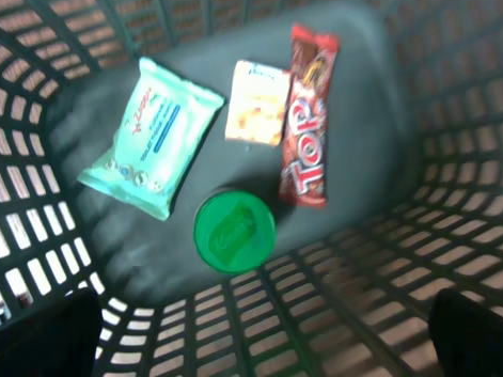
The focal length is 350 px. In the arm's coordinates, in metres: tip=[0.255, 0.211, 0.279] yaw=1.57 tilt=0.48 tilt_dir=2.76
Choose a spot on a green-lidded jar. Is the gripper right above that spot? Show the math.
Green-lidded jar: at (235, 232)
Going straight down, the gripper lands at: (219, 224)
Error right in the picture ~ 0.013 m
Error up in the picture ~ -0.006 m
Picture right, in the arm's axes = (cos(yaw), sin(yaw)) = (cos(1.57), sin(1.57)) = (0.001, 1.000)
Picture up, in the arm's axes = (-sin(yaw), cos(yaw)) = (-1.000, 0.001)
Move = error right * picture right + error up * picture up = 0.013 * (0.001, 1.000) + (-0.006) * (-1.000, 0.001) = (0.006, 0.013) m
Target = tip + move = (0.255, 0.211) + (0.006, 0.013) = (0.261, 0.224) m
Distance to move = sqrt(0.006**2 + 0.013**2) = 0.014 m
Lined up (within 0.02 m)? 0.014 < 0.02, so yes
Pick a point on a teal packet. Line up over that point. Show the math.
Teal packet: at (136, 173)
Going straight down, the gripper lands at: (219, 224)
Error right in the picture ~ -0.071 m
Error up in the picture ~ 0.040 m
Picture right, in the arm's axes = (cos(yaw), sin(yaw)) = (cos(1.57), sin(1.57)) = (0.001, 1.000)
Picture up, in the arm's axes = (-sin(yaw), cos(yaw)) = (-1.000, 0.001)
Move = error right * picture right + error up * picture up = -0.071 * (0.001, 1.000) + 0.040 * (-1.000, 0.001) = (-0.040, -0.071) m
Target = tip + move = (0.255, 0.211) + (-0.040, -0.071) = (0.215, 0.140) m
Distance to move = sqrt((-0.040)**2 + (-0.071)**2) = 0.081 m
Lined up before moving (within 0.02 m)? 0.081 >= 0.02, so no
